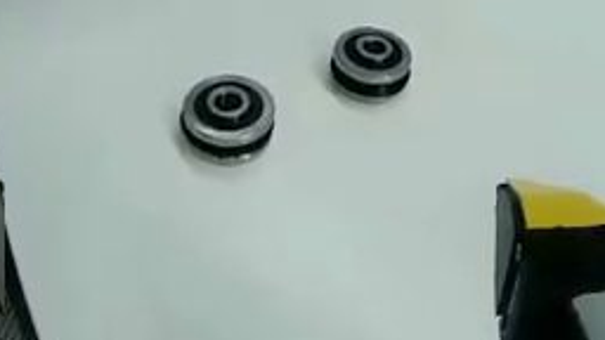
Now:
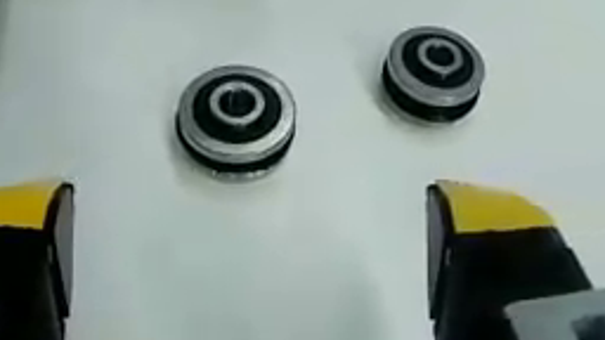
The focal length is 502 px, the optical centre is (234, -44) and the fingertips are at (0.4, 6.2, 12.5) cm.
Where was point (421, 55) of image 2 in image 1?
[359, 48]
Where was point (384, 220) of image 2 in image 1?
[357, 183]
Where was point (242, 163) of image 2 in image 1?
[238, 146]
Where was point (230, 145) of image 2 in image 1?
[227, 132]
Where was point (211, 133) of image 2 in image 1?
[211, 125]
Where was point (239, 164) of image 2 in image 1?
[236, 147]
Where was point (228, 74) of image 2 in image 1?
[218, 82]
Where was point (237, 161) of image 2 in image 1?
[234, 145]
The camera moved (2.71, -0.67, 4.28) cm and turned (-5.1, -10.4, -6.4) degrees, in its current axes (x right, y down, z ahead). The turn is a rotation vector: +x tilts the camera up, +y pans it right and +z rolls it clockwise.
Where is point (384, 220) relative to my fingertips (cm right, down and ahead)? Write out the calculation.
In image 1: (357, 183)
Lens distortion: too large to triangulate
Depth ≈ 14.9 cm
Right of the camera ≈ 5.1 cm
Down from the camera ≈ 9.0 cm
Offset = (right, down, depth) - fingertips = (5.1, 9.0, 14.9) - (0.4, 6.2, 12.5) = (4.7, 2.8, 2.4) cm
If I closed now, would that point be between the fingertips? no
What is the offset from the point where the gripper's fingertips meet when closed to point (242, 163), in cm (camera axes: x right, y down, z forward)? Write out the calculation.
In image 1: (238, 146)
Lens distortion: significant, but it mostly cancels in the depth
Corrected for the turn = (238, 146) rotated by (5.1, 10.4, 6.4) degrees = (310, 103)
Parallax in x = 310 - 242 = 68 px
Pixels from centre = 310 - 234 = 76 px
Depth = (focal length * move right - pixels from centre * move ahead) / parallax = (502 * 2.71 - 76 * 4.28) / 68 = (1360.42 - 325.28) / 68 = 1035.14 / 68 = 15.2 cm
Right of the camera ≈ 0.2 cm
Down from the camera ≈ 6.7 cm
Offset = (right, down, depth) - fingertips = (0.2, 6.7, 15.2) - (0.4, 6.2, 12.5) = (-0.2, 0.5, 2.7) cm
If I closed now, would that point be between the fingertips? no
